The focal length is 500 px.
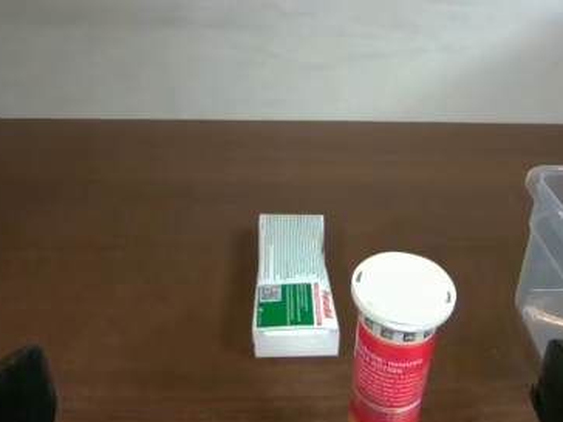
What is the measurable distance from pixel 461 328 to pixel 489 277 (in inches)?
2.42

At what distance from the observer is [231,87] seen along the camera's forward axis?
60.2cm

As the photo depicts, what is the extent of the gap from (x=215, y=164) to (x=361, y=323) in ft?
1.25

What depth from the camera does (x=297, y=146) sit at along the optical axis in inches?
21.98

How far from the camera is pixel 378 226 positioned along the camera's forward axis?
429 millimetres

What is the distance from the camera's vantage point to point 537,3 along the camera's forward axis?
0.54m

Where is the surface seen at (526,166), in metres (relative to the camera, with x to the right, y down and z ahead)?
(0.258, -0.047, 0.515)

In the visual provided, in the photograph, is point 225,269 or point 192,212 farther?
point 192,212

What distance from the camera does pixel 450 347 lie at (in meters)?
0.32

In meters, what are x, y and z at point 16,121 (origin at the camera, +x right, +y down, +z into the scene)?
(-0.328, -0.112, 0.628)

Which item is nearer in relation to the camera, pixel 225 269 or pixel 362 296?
pixel 362 296

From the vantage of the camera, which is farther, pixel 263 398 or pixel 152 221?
pixel 152 221

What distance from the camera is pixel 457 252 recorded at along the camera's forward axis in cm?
39.7

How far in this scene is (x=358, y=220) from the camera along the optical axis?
436 millimetres

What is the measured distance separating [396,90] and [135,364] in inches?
17.12

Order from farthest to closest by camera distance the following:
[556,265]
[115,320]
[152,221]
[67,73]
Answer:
[67,73] → [152,221] → [115,320] → [556,265]

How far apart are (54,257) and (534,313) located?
349 millimetres

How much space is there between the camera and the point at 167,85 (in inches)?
23.75

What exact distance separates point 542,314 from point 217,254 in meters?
0.23

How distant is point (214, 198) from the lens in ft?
1.54

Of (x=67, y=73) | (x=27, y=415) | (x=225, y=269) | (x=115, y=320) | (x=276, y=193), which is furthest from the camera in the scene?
(x=67, y=73)

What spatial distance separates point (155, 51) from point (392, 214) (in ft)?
1.11

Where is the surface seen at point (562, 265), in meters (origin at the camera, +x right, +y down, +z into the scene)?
(0.155, 0.030, 0.271)
